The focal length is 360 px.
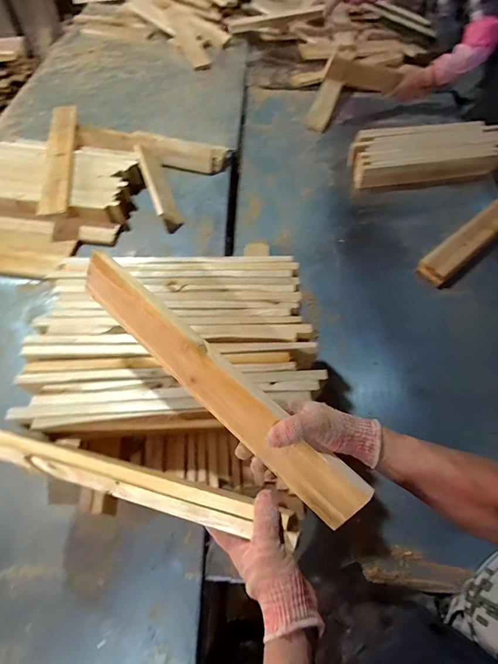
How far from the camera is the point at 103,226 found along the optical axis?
110.4 centimetres

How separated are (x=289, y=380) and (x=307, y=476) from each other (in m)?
0.202

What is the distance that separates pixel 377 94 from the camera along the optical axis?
157.9cm

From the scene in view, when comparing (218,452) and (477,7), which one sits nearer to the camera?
(218,452)

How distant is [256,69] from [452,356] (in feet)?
5.013

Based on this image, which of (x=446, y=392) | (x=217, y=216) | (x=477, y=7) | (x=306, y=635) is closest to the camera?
(x=306, y=635)

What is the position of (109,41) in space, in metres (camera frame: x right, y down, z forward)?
(-0.739, -1.535, 1.907)

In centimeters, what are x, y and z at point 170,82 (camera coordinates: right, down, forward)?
(-34.4, -108.7, 157.3)

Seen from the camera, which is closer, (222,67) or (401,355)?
(401,355)

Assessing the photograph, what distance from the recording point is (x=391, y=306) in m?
1.026

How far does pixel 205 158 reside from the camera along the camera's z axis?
125.7 cm

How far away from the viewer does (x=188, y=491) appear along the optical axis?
47.0 cm

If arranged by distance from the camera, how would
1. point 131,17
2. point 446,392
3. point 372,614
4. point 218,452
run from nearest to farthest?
point 372,614
point 218,452
point 446,392
point 131,17

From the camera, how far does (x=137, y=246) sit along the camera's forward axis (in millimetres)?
1064

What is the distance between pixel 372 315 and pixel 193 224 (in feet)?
2.013

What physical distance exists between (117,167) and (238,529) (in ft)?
3.816

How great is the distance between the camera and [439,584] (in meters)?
0.653

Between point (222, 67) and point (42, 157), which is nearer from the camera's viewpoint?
point (42, 157)

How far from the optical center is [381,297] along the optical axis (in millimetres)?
1034

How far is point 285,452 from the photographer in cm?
44.6

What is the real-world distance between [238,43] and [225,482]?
2.045 metres

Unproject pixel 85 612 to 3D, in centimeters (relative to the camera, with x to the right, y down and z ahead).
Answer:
(-29.1, 49.9, 64.3)

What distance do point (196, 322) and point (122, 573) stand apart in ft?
1.597
